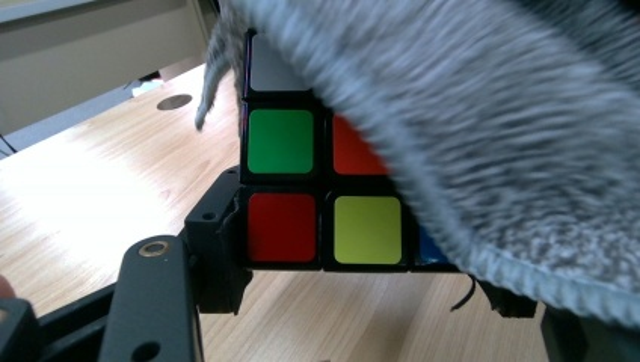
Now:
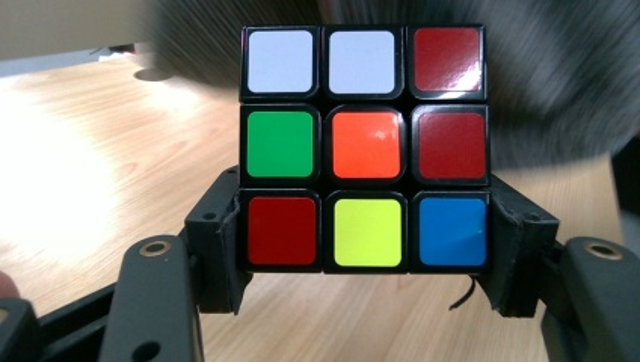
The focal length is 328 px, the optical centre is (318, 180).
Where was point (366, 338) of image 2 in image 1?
[384, 313]
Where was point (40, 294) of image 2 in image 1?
hidden
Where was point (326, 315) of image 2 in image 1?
[347, 298]
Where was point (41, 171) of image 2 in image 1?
[97, 210]
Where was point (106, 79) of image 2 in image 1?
[135, 116]
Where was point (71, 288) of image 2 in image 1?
hidden
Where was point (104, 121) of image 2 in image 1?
[139, 156]
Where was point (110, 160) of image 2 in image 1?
[149, 190]
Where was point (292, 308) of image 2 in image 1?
[315, 296]
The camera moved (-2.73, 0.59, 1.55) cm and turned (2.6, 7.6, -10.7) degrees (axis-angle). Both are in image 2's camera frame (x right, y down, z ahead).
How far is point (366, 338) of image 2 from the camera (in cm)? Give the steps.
In image 1: (384, 313)
Lens distortion: small
Without the rotation = (384, 313) rotated by (-2.6, -7.6, 10.7) degrees = (314, 335)
Disparity in x = 314 - 366 = -52 px
Pixels from centre = 314 - 318 = -4 px
Depth = (focal length * move right - pixels from centre * move ahead) / disparity = (328 * (-2.73) - (-4) * 1.55) / (-52) = (-895.44 - (-6.2)) / (-52) = -889.24 / (-52) = 17.1 cm
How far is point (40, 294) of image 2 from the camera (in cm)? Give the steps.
In image 1: hidden, so can't triangulate
Depth ≈ 16.6 cm
